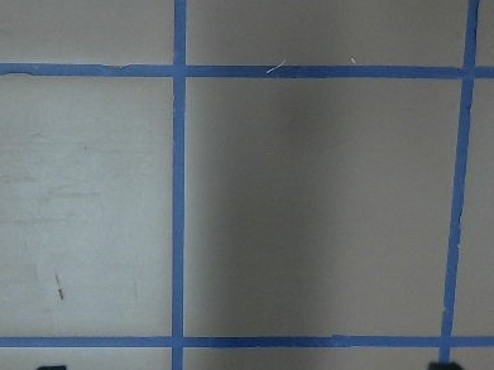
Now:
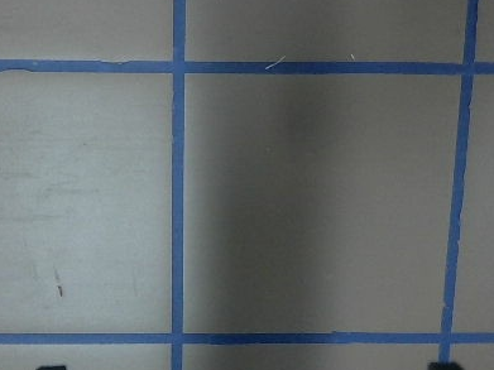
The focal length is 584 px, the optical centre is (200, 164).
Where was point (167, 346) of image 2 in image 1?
[167, 350]
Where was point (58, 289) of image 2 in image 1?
[59, 293]
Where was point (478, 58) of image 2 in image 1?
[478, 63]
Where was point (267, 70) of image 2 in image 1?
[268, 73]
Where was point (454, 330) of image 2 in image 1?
[454, 333]
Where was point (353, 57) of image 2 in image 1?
[353, 61]
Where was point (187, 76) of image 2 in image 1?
[188, 80]
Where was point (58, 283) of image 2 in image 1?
[59, 286]
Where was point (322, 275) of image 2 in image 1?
[323, 279]
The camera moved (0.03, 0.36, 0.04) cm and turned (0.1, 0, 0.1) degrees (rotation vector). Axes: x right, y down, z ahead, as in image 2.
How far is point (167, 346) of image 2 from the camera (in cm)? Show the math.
Same point in image 1: (167, 350)
Lens distortion: small
Corrected for the turn = (167, 350) rotated by (-0.1, 0, -0.1) degrees = (167, 351)
Disparity in y = 351 − 346 = 5 px, too small to triangulate
Depth ≈ 52.1 cm
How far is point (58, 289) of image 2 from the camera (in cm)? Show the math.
Same point in image 1: (59, 293)
Lens distortion: small
Corrected for the turn = (59, 293) rotated by (-0.1, 0, -0.1) degrees = (59, 294)
Disparity in y = 294 − 289 = 5 px, too small to triangulate
Depth ≈ 51.2 cm
